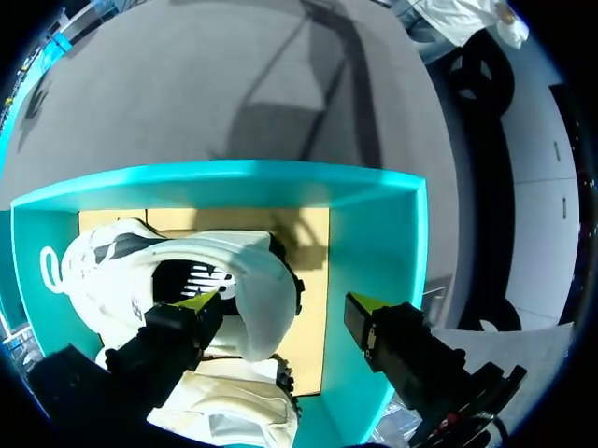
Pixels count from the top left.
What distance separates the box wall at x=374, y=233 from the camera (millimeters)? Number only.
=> 131
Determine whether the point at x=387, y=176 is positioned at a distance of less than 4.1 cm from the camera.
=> No.
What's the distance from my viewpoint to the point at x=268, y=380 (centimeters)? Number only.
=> 16.7
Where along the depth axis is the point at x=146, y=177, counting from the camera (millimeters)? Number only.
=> 63
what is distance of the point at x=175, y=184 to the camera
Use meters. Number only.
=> 0.073
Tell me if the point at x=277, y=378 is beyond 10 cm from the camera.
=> Yes.
